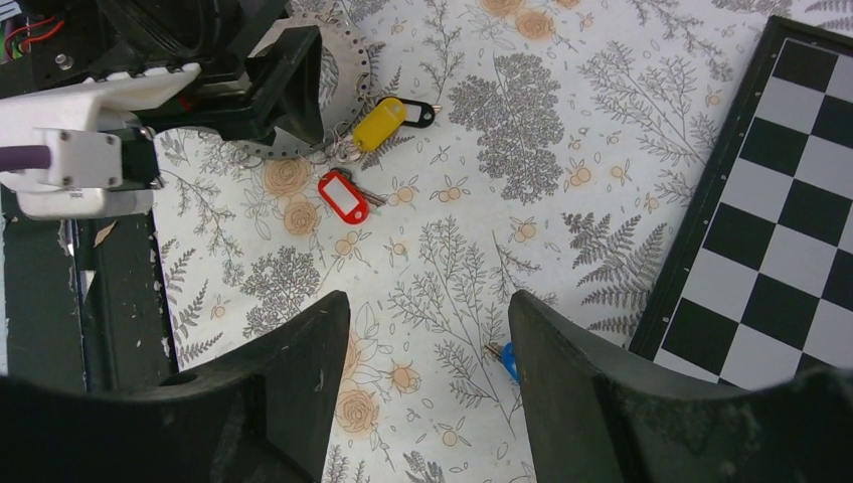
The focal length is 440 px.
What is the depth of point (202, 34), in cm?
19.4
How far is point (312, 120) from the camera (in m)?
0.289
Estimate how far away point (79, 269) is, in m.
0.338
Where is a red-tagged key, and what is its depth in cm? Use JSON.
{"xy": [336, 188], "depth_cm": 33.3}
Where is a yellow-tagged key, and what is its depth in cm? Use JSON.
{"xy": [377, 126], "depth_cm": 33.6}
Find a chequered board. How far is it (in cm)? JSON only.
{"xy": [759, 321], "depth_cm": 25.9}
